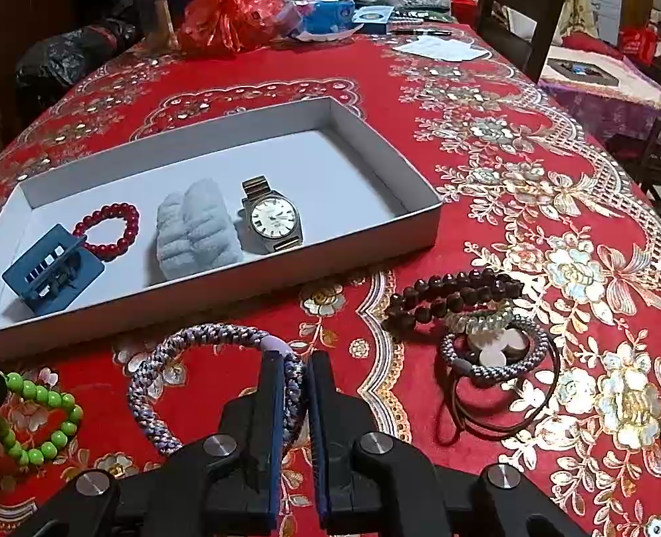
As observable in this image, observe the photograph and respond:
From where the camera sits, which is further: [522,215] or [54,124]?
[54,124]

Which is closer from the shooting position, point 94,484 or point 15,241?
point 94,484

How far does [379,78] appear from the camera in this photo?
537 millimetres

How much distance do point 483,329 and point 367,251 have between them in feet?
0.285

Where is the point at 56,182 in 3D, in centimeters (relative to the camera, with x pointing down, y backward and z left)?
(-8.7, -34.1, 27.5)

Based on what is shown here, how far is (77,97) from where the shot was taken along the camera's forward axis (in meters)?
0.631

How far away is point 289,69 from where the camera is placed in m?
0.583

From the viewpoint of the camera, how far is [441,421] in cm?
18.8

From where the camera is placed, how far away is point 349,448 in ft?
0.269

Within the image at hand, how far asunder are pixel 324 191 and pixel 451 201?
10.3 centimetres

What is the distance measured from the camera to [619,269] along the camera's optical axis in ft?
0.832

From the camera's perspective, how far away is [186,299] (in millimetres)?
230

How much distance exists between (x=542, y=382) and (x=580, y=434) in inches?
1.47

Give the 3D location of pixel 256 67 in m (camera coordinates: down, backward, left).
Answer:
(-0.329, -0.608, 0.115)

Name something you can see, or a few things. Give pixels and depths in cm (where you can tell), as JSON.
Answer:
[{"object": "red flowered tablecloth", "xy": [581, 212], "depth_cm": 30.1}, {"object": "green bead bracelet", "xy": [36, 416]}, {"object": "white tray", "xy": [415, 230], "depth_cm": 26.0}, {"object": "purple braided rope bracelet", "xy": [209, 347]}]

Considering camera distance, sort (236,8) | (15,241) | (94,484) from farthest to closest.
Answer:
1. (236,8)
2. (15,241)
3. (94,484)

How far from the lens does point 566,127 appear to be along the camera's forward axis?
422 millimetres

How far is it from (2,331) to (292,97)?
0.426m
